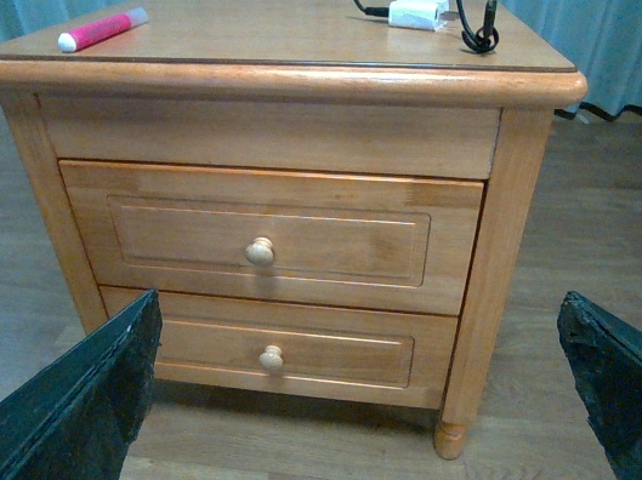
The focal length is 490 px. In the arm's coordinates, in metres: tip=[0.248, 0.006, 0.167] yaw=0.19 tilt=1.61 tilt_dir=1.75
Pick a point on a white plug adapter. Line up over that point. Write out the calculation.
White plug adapter: pixel (420, 13)
Spot straight below the gripper: below the image
Error right in the image: about 0.093 m
Error up in the image: about 0.388 m
Image right, in the arm's axes = (cos(yaw), sin(yaw)) = (cos(0.19), sin(0.19)) = (0.982, 0.189)
Image up, in the arm's axes = (-sin(yaw), cos(yaw)) = (-0.189, 0.982)
Move = error right * image right + error up * image up = 0.093 * (0.982, 0.189) + 0.388 * (-0.189, 0.982) = (0.018, 0.399) m
New position = tip + move = (0.248, 0.006) + (0.018, 0.399) = (0.266, 0.405) m
Length of the move = sqrt(0.018^2 + 0.399^2) = 0.399 m
Lined up before moving (within 0.02 m)? 0.399 >= 0.02, so no
